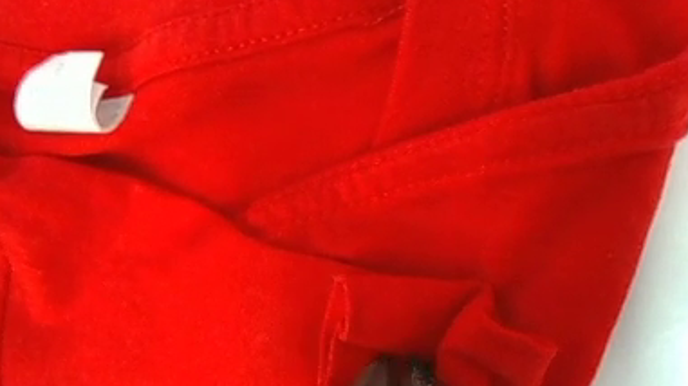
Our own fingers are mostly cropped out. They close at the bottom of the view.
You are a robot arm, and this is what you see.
In the pointing direction, the distance still to close between the jaws and the white label at (60, 91) is 48 millimeters.
Distance from the fingertips to the collar at (288, 0): 81 millimeters.
